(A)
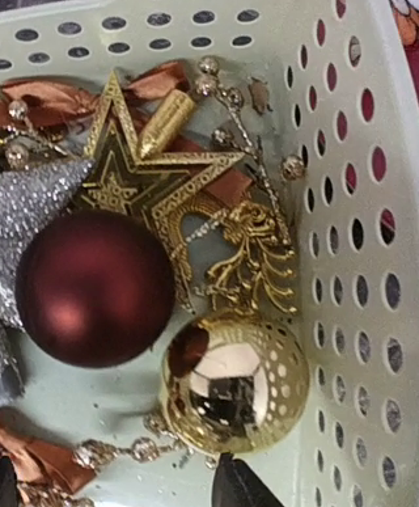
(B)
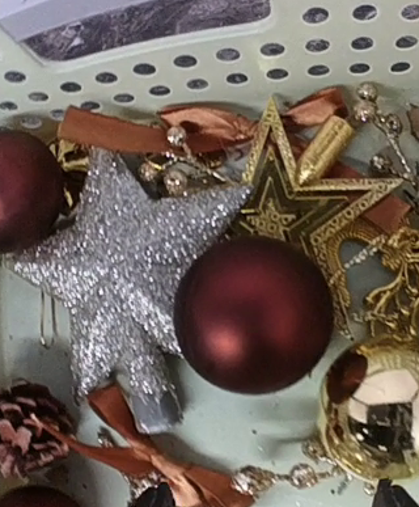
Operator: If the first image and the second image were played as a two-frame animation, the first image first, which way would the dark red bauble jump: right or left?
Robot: right
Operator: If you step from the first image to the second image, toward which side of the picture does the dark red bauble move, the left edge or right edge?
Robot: right edge
